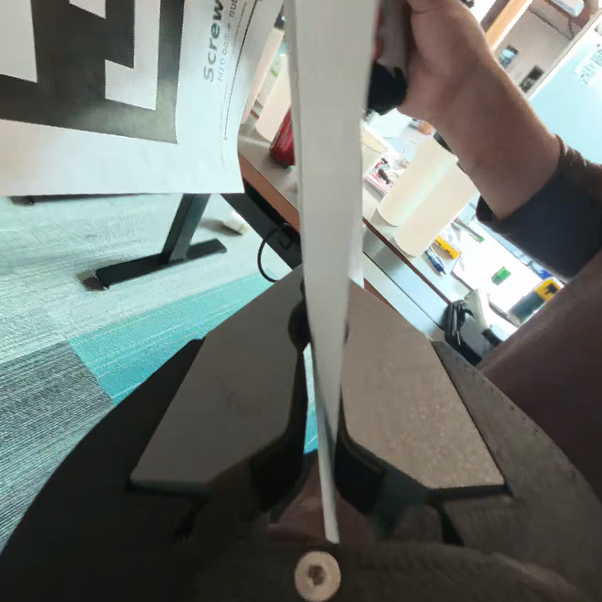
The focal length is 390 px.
- distance from camera to the spot at pixel (444, 182): 74 centimeters
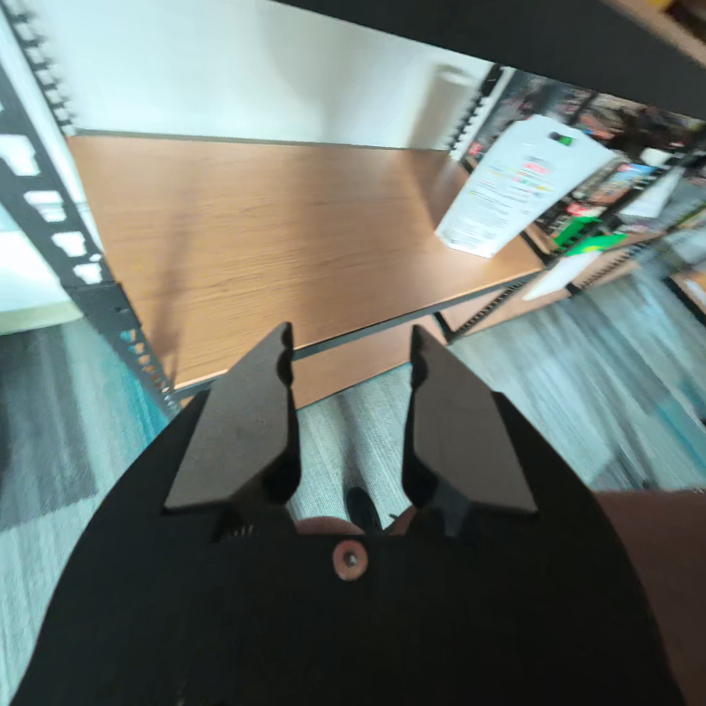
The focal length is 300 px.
- distance from camera to the spot at pixel (564, 264): 117 centimeters
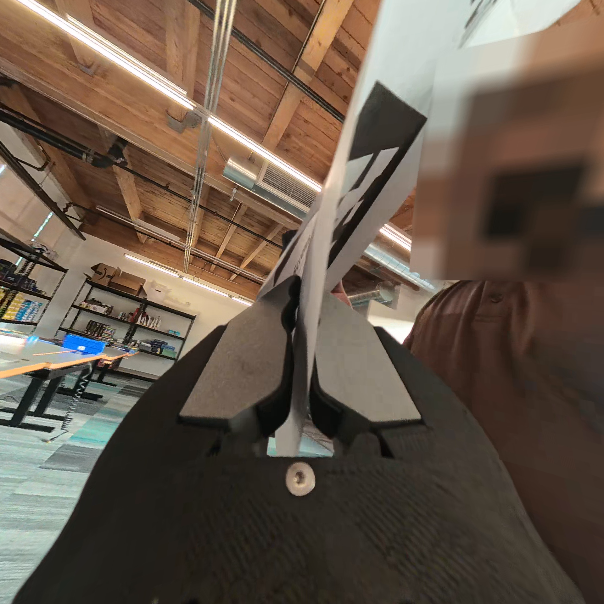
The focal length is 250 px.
- distance from camera to the spot at pixel (512, 433): 22 centimeters
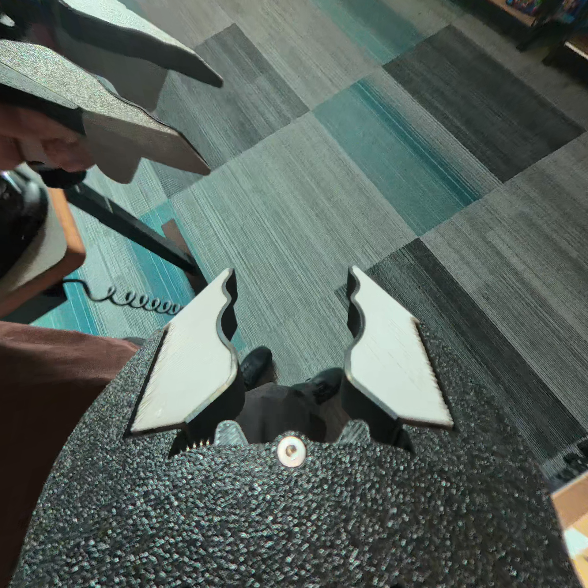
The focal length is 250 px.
- distance from camera to the spot at pixel (430, 225): 112 centimeters
